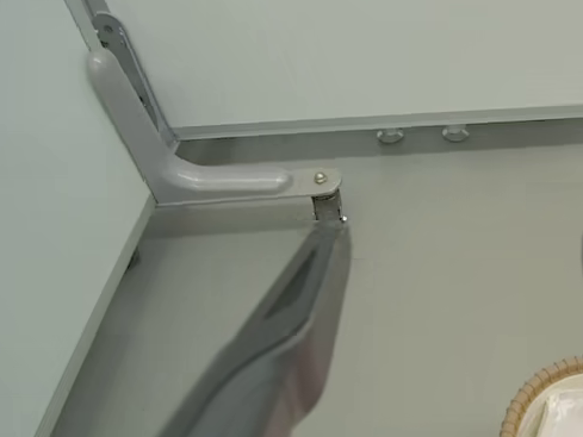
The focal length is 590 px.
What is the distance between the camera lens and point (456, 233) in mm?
668

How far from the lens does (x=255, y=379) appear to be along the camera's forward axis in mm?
77

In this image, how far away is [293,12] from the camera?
0.661 m

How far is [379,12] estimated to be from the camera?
64.1 centimetres

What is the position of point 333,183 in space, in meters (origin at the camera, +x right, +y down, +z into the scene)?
(0.048, -0.040, 0.673)

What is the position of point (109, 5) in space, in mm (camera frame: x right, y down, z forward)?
(-191, -232, 693)

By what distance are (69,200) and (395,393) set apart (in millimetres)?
335

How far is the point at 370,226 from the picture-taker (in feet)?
2.329

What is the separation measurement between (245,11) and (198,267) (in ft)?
0.968

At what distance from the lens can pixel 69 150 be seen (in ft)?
1.868

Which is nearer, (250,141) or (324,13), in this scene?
(324,13)

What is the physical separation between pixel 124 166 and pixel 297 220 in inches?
7.65

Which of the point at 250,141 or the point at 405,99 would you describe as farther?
the point at 250,141

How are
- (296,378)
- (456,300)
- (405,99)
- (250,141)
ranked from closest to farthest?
(296,378) < (456,300) < (405,99) < (250,141)

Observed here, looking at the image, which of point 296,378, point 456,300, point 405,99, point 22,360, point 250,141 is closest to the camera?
point 296,378

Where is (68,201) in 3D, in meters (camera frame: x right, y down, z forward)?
(-0.184, -0.015, 0.562)

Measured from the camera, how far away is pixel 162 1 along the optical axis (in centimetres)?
67.9

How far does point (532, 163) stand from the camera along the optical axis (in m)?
0.727

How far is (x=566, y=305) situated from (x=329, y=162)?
1.258 feet

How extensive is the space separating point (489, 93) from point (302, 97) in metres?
0.231

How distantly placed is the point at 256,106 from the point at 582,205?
1.382ft

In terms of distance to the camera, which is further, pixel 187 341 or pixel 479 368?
pixel 187 341

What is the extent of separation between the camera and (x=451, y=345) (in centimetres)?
56.4
